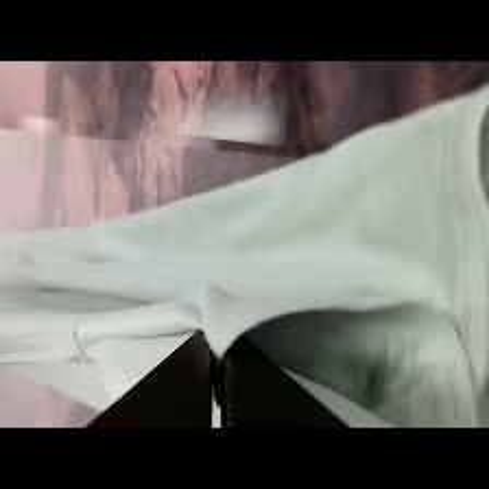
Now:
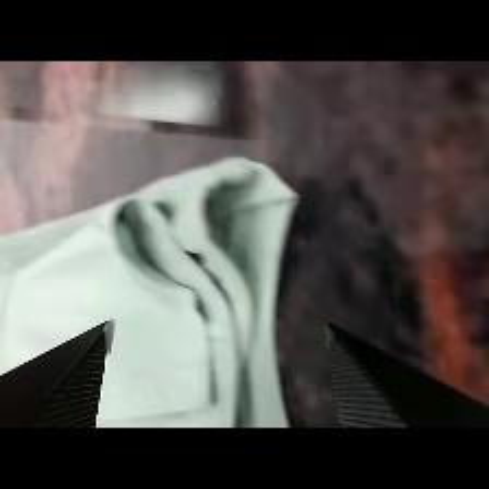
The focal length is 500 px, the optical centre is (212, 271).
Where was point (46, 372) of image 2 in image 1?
on the gripper
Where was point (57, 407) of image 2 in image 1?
on the gripper
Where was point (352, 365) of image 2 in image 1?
on the gripper
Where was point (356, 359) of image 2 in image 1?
on the gripper
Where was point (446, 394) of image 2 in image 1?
on the gripper
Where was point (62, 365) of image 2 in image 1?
on the gripper
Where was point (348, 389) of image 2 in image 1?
on the gripper
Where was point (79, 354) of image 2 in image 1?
on the gripper
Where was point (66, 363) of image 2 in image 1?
on the gripper
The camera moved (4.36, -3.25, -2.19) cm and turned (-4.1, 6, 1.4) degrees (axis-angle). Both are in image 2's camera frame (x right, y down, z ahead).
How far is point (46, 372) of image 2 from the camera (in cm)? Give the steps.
Same point in image 1: it moves with the camera, so can't triangulate
Depth by eye ≈ 15.0 cm
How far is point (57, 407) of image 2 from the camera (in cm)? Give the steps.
Same point in image 1: it moves with the camera, so can't triangulate
Depth by eye ≈ 14.7 cm
